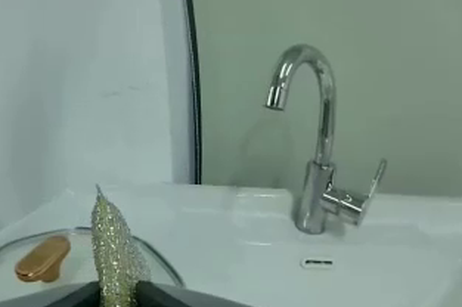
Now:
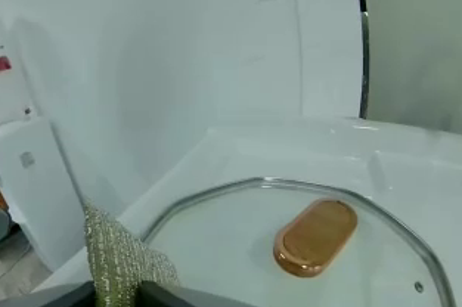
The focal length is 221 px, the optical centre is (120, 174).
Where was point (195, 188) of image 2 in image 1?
[33, 231]
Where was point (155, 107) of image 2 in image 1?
[37, 167]
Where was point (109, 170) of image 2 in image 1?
[8, 219]
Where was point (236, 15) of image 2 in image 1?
[86, 104]
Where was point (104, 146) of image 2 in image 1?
[3, 197]
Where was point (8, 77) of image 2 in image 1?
out of view
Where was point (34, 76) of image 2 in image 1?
out of view
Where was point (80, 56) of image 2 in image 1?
out of view
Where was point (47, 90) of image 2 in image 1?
out of view
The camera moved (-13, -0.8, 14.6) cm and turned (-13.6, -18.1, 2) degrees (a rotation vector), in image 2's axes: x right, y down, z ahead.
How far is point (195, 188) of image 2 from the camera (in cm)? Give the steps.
Same point in image 1: (33, 231)
Lens distortion: too large to triangulate
Depth ≈ 29.3 cm
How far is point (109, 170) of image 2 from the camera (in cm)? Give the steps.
Same point in image 1: (8, 219)
Lens distortion: too large to triangulate
Depth ≈ 83.5 cm
